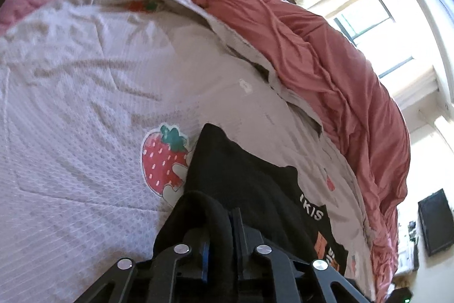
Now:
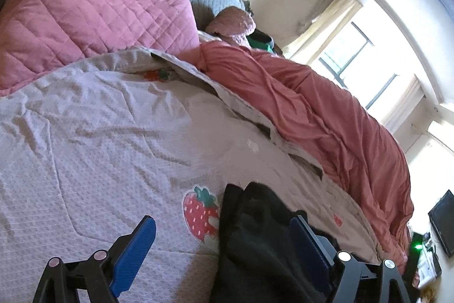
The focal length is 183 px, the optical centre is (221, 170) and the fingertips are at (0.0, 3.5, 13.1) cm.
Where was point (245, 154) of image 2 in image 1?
[235, 93]
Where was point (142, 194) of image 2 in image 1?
[94, 135]
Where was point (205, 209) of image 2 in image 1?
[170, 154]
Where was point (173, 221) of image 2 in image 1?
[126, 168]
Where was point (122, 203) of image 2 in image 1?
[68, 147]
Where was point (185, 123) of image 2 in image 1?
[165, 53]
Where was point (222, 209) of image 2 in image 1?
[194, 155]
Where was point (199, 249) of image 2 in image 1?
[155, 204]
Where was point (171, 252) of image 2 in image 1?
[119, 207]
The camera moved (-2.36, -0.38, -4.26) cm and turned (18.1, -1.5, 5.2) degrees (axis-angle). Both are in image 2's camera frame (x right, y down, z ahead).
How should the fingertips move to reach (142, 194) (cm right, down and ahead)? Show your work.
Match in image 1: (94, 135)
Lens distortion: too large to triangulate
Depth ≈ 16.9 cm
Right of the camera ≈ -7.8 cm
Down from the camera ≈ 2.4 cm
From the fingertips = (right, down, depth) - fingertips = (-7.8, 2.4, 16.9) - (0.0, 3.5, 13.1) = (-7.8, -1.1, 3.8) cm
Between the fingers? no
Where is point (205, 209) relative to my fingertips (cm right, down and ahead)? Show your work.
Match in image 1: (170, 154)
Lens distortion: small
With the camera's turn undone = (170, 154) rotated by (-18.1, 1.5, -5.2) degrees = (175, 217)
Parallax in x = 175 - 205 = -30 px
Pixels from centre = 175 - 221 = -46 px
Depth = (focal length × move right - pixels from centre × move ahead) / parallax = (183 × (-2.36) - (-46) × (-4.26)) / (-30) = (-431.88 - 195.96) / (-30) = -627.84 / (-30) = 20.9 cm
Right of the camera ≈ -1.9 cm
Down from the camera ≈ 4.6 cm
From the fingertips = (right, down, depth) - fingertips = (-1.9, 4.6, 20.9) - (0.0, 3.5, 13.1) = (-1.9, 1.1, 7.8) cm
Between the fingers? no
